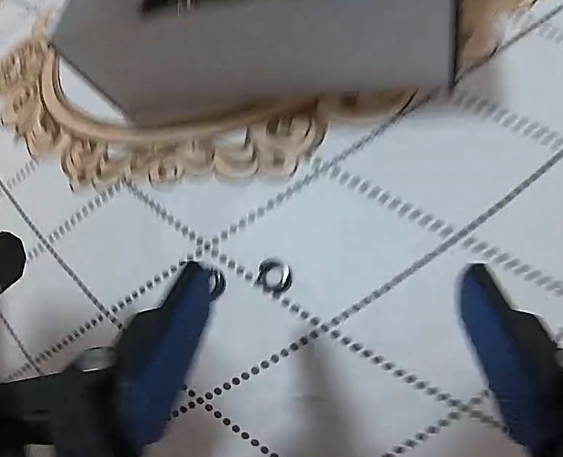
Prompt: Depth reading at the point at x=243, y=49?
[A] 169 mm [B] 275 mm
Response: A

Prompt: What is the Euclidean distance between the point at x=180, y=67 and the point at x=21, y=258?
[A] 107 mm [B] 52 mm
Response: A

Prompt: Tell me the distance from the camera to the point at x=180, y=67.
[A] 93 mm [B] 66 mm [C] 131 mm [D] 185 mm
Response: D

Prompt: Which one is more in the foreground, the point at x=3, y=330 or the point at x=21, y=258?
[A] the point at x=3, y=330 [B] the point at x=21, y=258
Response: B

